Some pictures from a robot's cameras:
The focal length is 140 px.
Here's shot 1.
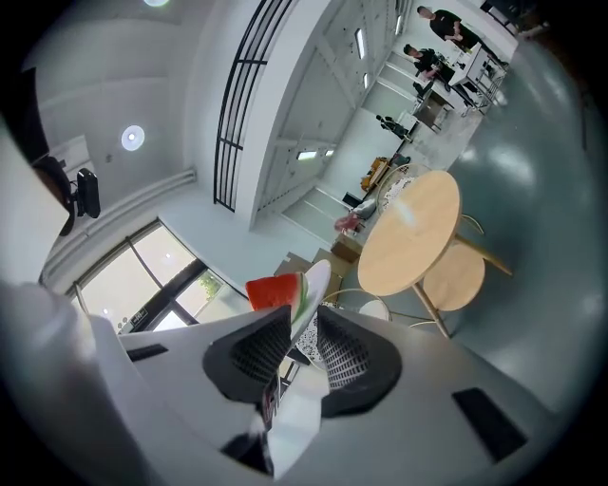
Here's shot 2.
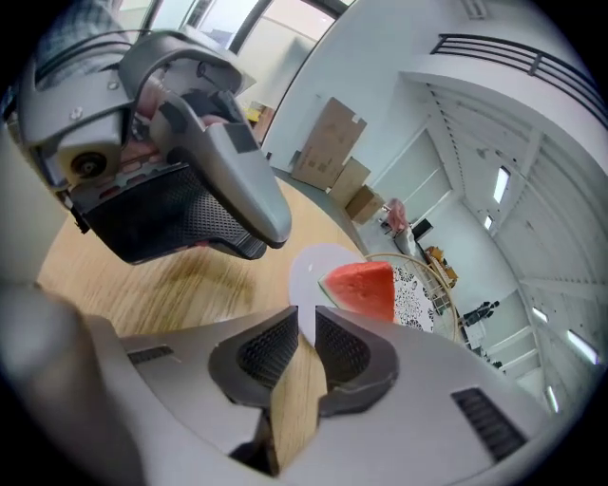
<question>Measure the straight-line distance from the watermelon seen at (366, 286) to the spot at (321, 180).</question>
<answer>about 2.32 meters</answer>
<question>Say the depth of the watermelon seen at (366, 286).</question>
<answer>about 0.13 meters</answer>
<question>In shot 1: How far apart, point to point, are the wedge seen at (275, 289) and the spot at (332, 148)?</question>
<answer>about 6.51 meters</answer>
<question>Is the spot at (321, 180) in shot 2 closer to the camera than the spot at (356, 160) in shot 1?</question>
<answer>yes</answer>
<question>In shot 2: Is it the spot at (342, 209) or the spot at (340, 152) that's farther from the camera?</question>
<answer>the spot at (342, 209)</answer>
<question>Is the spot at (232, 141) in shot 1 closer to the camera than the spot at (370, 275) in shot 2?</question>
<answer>no</answer>
